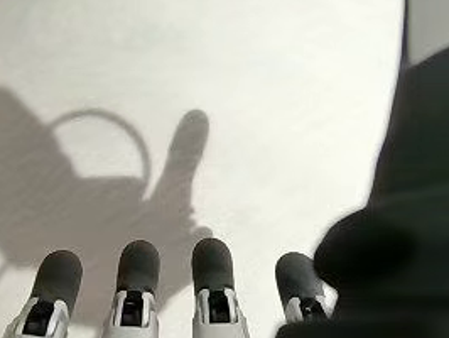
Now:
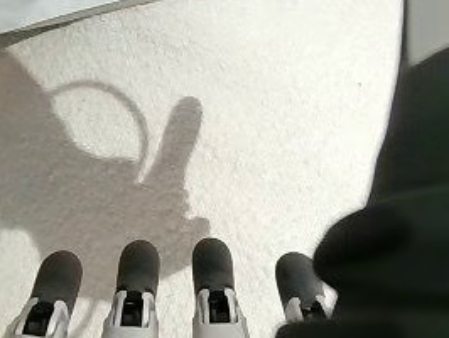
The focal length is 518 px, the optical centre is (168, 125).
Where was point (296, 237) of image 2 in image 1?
[240, 99]
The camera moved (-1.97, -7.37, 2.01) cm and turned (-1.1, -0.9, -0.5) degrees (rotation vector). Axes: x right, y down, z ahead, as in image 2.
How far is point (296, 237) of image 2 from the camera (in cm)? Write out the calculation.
Same point in image 1: (240, 99)
Lens distortion: small
With the camera's turn undone = (240, 99) rotated by (1.1, 0.9, 0.5) degrees = (249, 90)
Parallax in y = 90 - 237 = -147 px
Pixels from centre = 90 - 125 = -35 px
Depth = (focal length × move down - pixels from centre × move ahead) / parallax = (518 × (-7.37) - (-35) × 2.01) / (-147) = (-3817.66 - (-70.35)) / (-147) = -3747.31 / (-147) = 25.5 cm
